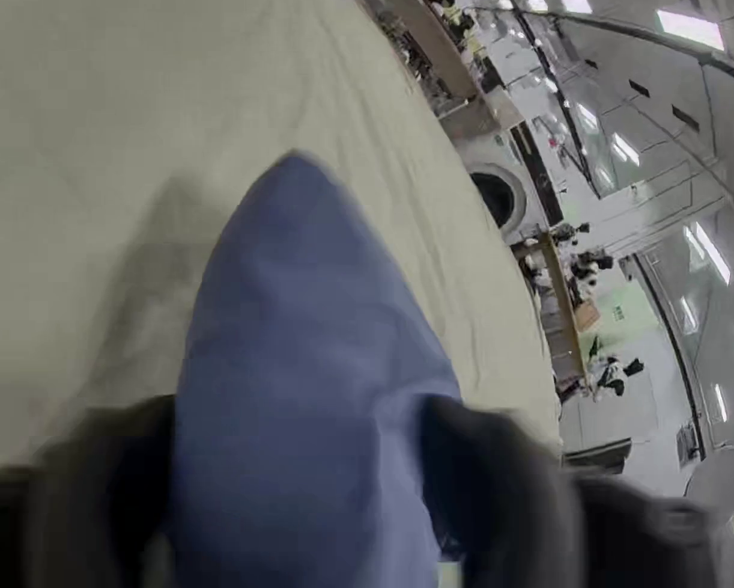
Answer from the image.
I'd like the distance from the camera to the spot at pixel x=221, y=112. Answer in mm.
161 mm.
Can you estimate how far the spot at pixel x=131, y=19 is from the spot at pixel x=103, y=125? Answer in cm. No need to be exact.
8 cm.
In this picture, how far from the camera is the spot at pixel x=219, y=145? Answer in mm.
156 mm.
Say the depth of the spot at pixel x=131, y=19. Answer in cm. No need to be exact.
11 cm.
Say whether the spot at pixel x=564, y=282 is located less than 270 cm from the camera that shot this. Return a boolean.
True
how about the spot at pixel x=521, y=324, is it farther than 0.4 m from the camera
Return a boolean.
True
